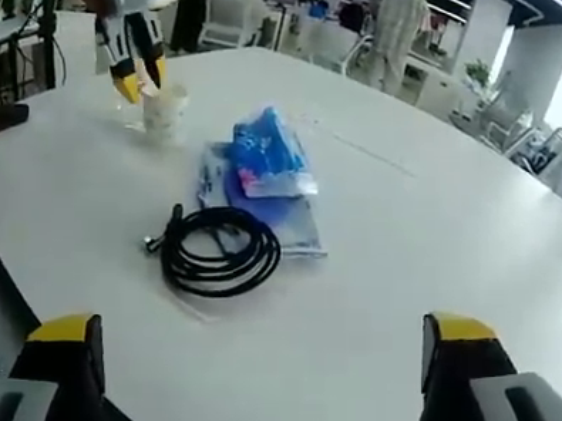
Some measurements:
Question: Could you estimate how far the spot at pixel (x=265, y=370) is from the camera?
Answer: Roughly 21.6 centimeters from the viewpoint.

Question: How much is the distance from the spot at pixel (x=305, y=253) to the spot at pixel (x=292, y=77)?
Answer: They're about 73.0 centimeters apart.

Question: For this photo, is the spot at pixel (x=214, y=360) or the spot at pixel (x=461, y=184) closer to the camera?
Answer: The nearer one is the spot at pixel (x=214, y=360).

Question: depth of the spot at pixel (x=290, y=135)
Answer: Estimated at 39.1 centimeters.

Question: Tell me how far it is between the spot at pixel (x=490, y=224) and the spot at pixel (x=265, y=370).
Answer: I'd say 50.8 centimeters.

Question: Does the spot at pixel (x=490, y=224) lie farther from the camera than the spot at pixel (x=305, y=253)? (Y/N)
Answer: Y.

